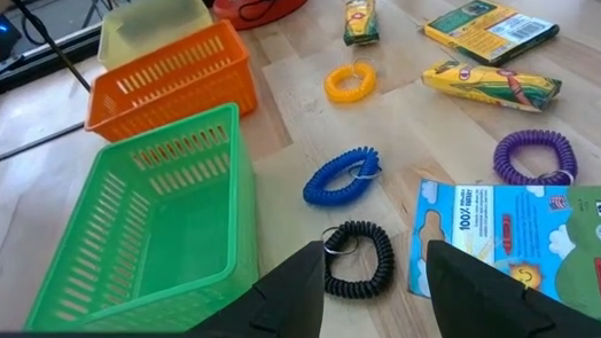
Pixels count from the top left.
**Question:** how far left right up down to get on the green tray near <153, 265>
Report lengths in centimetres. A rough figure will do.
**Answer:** 15 cm left and 9 cm down, roughly.

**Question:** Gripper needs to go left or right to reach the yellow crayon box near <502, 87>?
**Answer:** Right, that's it.

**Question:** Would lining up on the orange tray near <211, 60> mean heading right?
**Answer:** no

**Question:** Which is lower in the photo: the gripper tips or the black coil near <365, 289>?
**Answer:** In the photo, the black coil near <365, 289> appears lower than the gripper tips.

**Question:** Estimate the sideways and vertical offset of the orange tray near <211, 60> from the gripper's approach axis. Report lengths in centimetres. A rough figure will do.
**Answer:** Move 16 cm left and 5 cm up.

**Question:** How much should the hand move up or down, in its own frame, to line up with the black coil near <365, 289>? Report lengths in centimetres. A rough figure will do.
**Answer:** It's 7 cm down in the gripper's frame.

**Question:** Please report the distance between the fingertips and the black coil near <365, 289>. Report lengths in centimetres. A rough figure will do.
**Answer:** Around 10 cm, I'd say.

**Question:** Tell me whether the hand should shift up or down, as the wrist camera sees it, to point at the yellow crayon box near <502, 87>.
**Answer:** I'd say up.

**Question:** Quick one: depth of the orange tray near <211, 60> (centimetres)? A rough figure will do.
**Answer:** That's 41 cm.

